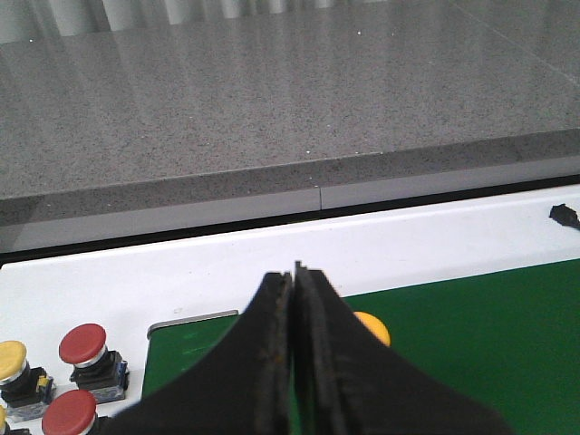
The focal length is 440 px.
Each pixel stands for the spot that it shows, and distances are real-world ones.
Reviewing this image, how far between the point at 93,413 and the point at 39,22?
985 mm

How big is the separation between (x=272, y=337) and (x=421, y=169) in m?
0.500

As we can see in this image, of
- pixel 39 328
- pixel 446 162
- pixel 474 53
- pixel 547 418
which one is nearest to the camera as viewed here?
pixel 547 418

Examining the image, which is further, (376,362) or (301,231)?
(301,231)

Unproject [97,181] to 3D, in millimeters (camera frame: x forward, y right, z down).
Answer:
(522, -226, -18)

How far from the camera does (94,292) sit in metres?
0.512

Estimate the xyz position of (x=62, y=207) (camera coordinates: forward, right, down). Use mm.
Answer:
(528, -268, 12)

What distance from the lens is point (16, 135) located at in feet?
2.072

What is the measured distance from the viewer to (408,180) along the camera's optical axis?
566 millimetres

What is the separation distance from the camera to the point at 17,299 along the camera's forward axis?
513 mm

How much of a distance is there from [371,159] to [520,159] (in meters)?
0.192

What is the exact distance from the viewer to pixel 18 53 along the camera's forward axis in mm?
932

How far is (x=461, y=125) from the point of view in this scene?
0.556 m

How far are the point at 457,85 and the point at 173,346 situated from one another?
0.522 meters

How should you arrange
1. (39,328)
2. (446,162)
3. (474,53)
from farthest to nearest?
(474,53) → (446,162) → (39,328)

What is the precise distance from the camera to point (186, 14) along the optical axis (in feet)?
3.260

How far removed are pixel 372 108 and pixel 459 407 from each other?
1.901 ft

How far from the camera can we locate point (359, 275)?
499mm

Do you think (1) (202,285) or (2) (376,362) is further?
(1) (202,285)

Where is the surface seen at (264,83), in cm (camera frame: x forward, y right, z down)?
(70.9, -4.3, -18.1)

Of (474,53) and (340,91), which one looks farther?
(474,53)

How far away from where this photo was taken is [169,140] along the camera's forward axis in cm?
58.5

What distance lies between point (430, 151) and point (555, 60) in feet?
1.071
